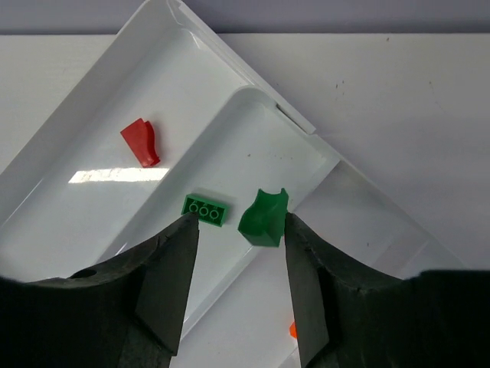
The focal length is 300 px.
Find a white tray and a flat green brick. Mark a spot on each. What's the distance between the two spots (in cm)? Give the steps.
White tray: at (84, 222), depth ~ 23.7 cm
Flat green brick: at (205, 210), depth ~ 22.7 cm
Offset in the image plane ~ 9.9 cm
Depth offset = 23.7 - 22.7 = 1.0 cm
Total distance = sqrt(offset in the image plane**2 + depth offset**2) = sqrt(9.9**2 + 1.0**2) = 10.0 cm
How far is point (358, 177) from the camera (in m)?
0.214
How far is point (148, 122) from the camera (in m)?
0.224
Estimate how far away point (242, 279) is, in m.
0.234
